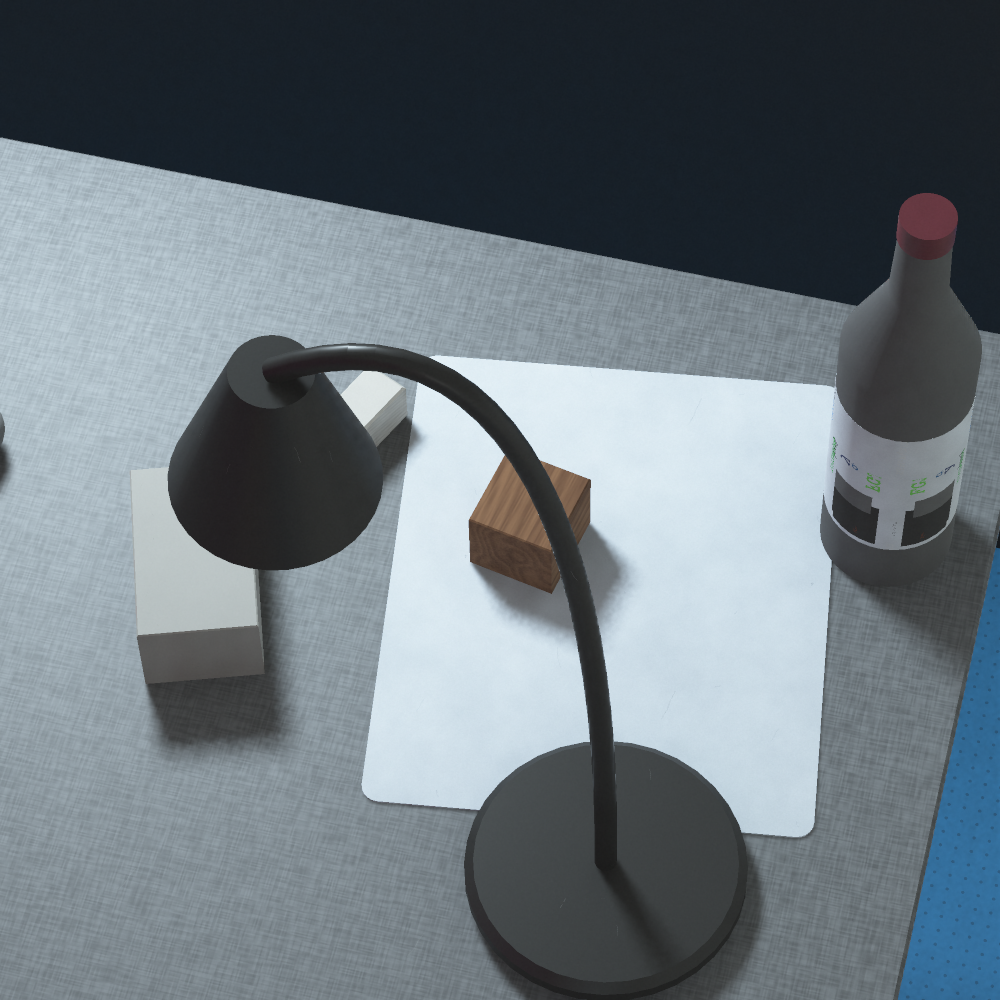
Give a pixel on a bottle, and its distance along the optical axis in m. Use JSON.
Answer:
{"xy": [902, 410], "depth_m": 2.001}

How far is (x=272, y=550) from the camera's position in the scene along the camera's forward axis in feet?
5.721

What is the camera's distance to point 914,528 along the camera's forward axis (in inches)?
82.72

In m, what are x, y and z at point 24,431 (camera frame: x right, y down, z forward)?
(-0.280, -0.040, 2.219)

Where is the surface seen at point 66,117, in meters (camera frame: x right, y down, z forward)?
(-0.316, -0.278, 2.743)

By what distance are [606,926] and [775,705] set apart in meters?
0.175

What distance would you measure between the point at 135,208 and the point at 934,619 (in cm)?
55.6

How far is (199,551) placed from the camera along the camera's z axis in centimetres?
211.0

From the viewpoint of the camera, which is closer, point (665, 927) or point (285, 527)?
point (285, 527)

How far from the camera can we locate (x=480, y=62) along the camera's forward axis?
256.8 cm

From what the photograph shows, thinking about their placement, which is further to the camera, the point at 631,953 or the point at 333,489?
the point at 631,953

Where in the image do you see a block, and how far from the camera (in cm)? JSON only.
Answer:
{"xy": [519, 528], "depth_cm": 212.1}

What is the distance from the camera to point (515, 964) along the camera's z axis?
79.26 inches

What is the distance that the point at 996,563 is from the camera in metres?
2.901

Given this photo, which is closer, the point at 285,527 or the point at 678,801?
the point at 285,527

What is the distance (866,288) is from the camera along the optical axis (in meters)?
2.672

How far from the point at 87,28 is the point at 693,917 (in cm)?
92.5

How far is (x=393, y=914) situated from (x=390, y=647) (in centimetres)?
16.7

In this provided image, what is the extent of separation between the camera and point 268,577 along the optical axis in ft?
7.095
